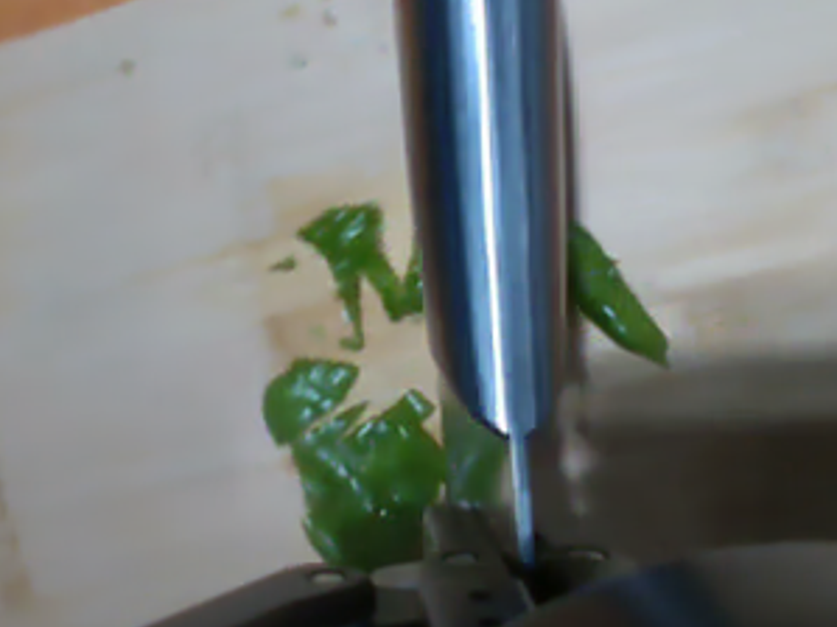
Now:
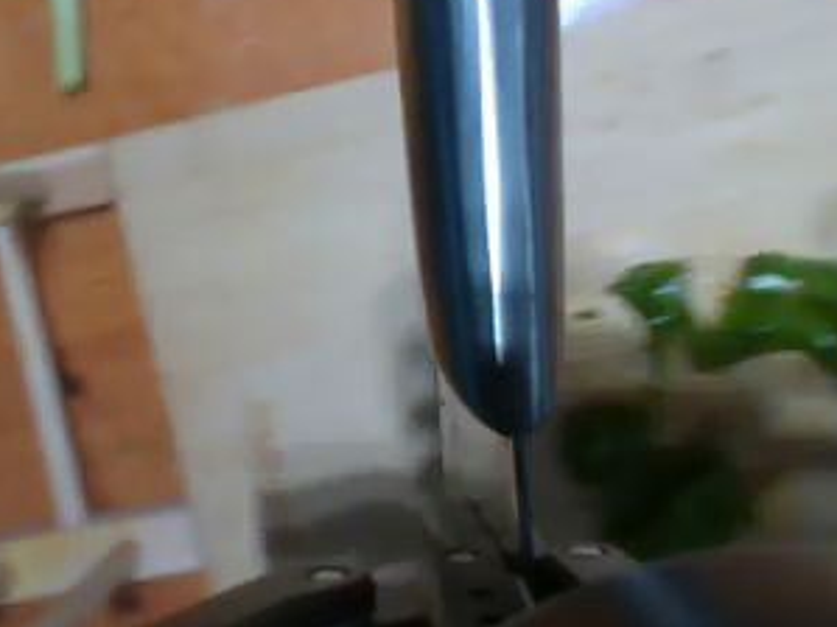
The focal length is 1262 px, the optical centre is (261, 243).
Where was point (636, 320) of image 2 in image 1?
[327, 266]
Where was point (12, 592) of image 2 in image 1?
out of view
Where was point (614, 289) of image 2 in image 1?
[305, 235]
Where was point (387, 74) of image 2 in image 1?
[84, 23]
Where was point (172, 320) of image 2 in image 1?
out of view
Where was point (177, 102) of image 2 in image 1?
out of view
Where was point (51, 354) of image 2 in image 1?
out of view
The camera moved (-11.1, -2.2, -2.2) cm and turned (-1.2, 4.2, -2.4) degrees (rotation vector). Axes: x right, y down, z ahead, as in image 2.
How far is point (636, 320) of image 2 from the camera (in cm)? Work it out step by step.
Match in image 1: (327, 266)
Lens distortion: small
Without the rotation = (327, 266) rotated by (1.2, -4.2, 2.4) degrees = (234, 240)
Shift in x = 234 − 636 = -402 px
Pixels from centre = 234 − 261 = -27 px
Depth = (focal length × move right − pixels from centre × move ahead) ÷ shift = (1262 × (-11.1) − (-27) × (-2.2)) ÷ (-402) = (-14008.2 − 59.4) ÷ (-402) = -14067.6 ÷ (-402) = 35.0 cm
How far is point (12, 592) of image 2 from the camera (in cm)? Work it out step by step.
Match in image 1: out of view, so can't triangulate
Estimated depth ≈ 39.1 cm
